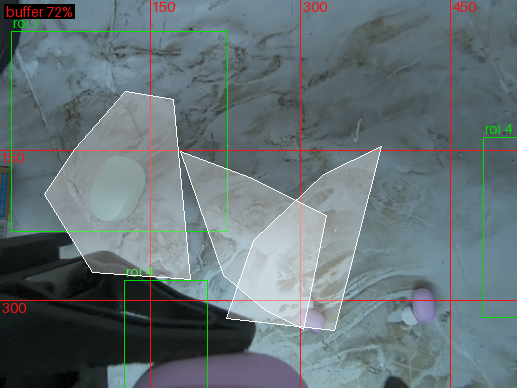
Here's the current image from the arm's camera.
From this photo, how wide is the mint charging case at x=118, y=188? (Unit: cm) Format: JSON {"estimate_cm": 4.6}
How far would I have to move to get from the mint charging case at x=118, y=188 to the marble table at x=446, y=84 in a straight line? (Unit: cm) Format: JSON {"estimate_cm": 28.3}
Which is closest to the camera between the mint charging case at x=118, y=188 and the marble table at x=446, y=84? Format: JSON {"estimate": "marble table"}
